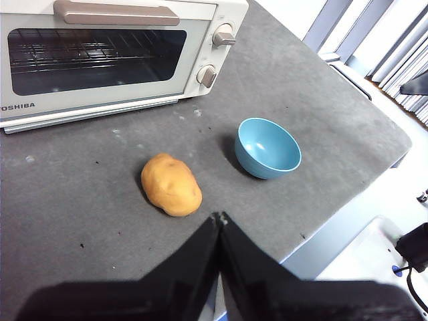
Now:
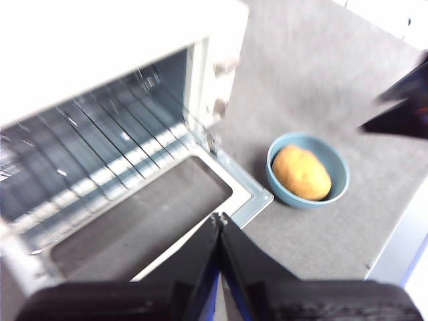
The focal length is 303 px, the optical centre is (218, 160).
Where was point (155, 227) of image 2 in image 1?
[128, 157]
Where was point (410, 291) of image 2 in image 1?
[335, 266]
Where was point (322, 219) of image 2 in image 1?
[272, 193]
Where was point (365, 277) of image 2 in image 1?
[300, 243]
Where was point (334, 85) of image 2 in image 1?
[301, 106]
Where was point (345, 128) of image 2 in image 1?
[304, 138]
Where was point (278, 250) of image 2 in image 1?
[231, 204]
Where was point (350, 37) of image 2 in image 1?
[321, 79]
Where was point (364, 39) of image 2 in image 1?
[331, 84]
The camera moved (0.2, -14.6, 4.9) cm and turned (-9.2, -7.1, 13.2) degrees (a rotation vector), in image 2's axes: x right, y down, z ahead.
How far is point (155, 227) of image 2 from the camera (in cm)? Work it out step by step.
Match in image 1: (128, 157)
Lens distortion: small
Corrected for the turn = (128, 157) rotated by (9.2, 7.1, -13.2) degrees = (163, 125)
Disparity in y = 125 - 227 = -102 px
Pixels from centre = 125 - 160 = -35 px
Depth = (focal length * move down - pixels from centre * move ahead) / disparity = (303 * (-14.6) - (-35) * 4.9) / (-102) = (-4423.8 - (-171.5)) / (-102) = -4252.3 / (-102) = 41.7 cm
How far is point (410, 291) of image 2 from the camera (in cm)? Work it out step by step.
Match in image 1: (335, 266)
Lens distortion: small
Corrected for the turn = (335, 266) rotated by (9.2, 7.1, -13.2) degrees = (392, 185)
Disparity in y = 185 - 291 = -106 px
Pixels from centre = 185 - 160 = 25 px
Depth = (focal length * move down - pixels from centre * move ahead) / disparity = (303 * (-14.6) - 25 * 4.9) / (-106) = (-4423.8 - 122.5) / (-106) = -4546.3 / (-106) = 42.9 cm
